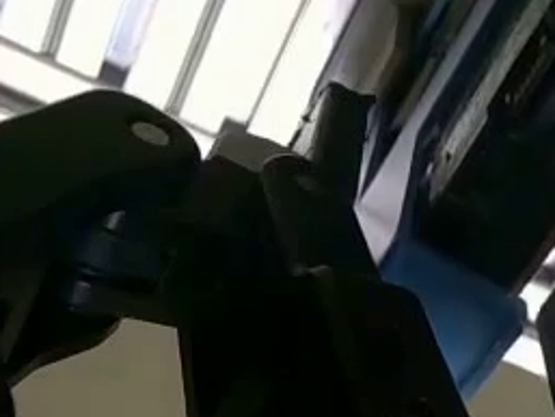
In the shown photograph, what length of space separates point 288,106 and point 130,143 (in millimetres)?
174

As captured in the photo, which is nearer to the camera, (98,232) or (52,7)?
(98,232)

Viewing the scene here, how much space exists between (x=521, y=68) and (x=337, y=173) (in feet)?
0.110

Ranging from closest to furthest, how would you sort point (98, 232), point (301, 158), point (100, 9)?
point (98, 232), point (301, 158), point (100, 9)

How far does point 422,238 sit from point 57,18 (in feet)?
0.630

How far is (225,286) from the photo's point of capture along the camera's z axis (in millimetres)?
110

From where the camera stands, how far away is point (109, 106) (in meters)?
0.111

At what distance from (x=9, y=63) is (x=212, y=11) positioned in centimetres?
6.8

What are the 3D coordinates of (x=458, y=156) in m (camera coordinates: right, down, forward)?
(0.024, -0.007, 0.113)

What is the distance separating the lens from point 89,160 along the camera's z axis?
100 millimetres

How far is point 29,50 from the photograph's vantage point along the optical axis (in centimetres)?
28.5

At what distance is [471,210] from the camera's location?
11.2 centimetres

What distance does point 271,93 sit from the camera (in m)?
0.276

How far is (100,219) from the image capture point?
0.331 ft

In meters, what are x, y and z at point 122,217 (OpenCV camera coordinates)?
(-0.017, 0.001, 0.103)

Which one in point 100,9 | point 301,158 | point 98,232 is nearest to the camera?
point 98,232

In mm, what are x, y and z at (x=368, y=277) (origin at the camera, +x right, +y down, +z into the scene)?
(11, 8, 103)

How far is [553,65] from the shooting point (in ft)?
0.330

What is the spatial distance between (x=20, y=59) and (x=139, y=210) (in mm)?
197

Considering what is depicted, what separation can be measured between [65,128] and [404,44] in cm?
15.6

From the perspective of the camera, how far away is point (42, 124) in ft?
0.339

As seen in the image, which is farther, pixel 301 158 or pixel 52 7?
pixel 52 7
